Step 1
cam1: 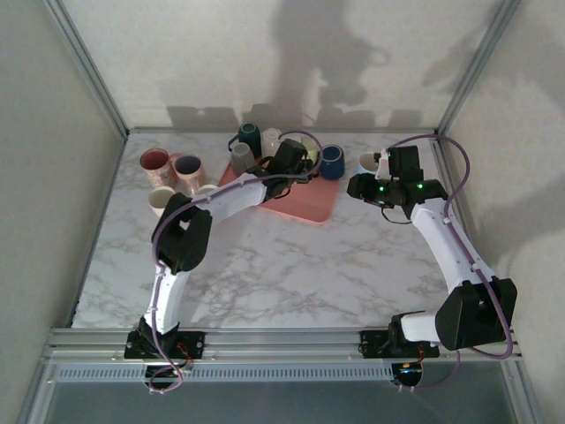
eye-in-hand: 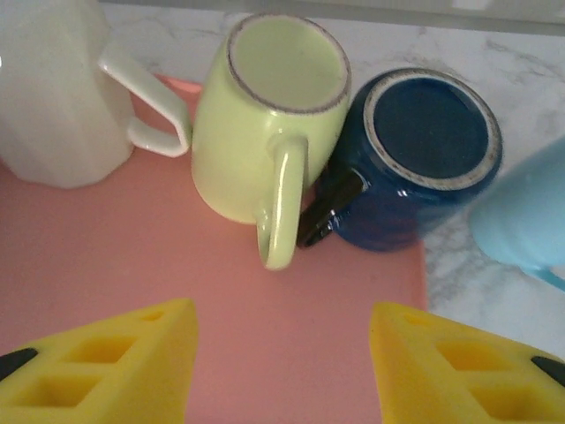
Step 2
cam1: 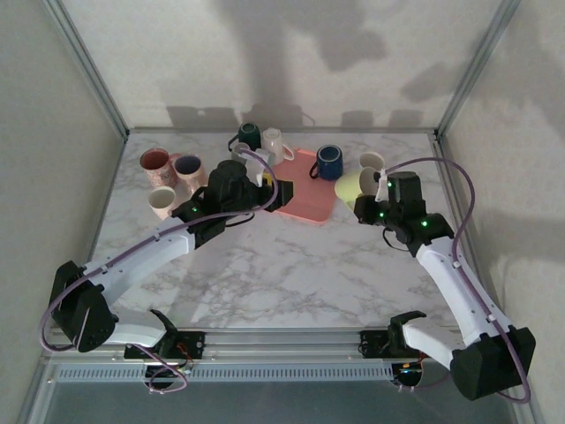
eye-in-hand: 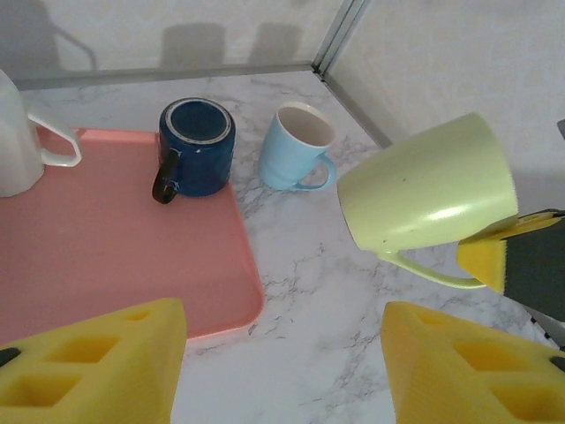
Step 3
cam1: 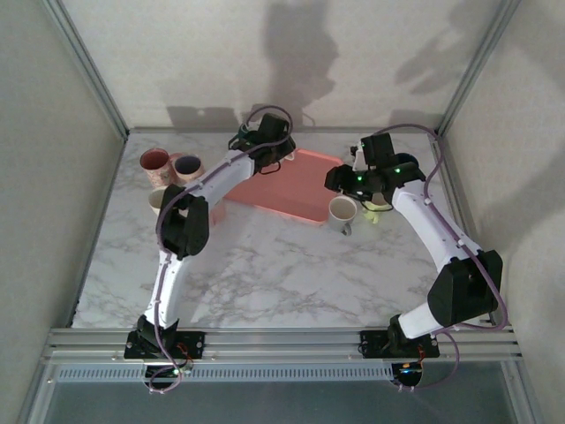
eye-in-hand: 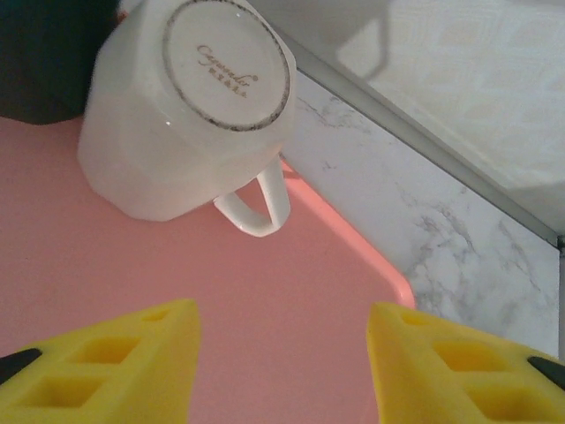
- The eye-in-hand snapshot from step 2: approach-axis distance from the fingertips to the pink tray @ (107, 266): 19.9 cm
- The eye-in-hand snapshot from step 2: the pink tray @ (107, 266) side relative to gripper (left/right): Left
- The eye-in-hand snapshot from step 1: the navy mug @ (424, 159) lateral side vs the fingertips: Right
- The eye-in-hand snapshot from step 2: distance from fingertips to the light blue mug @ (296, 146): 33.8 cm
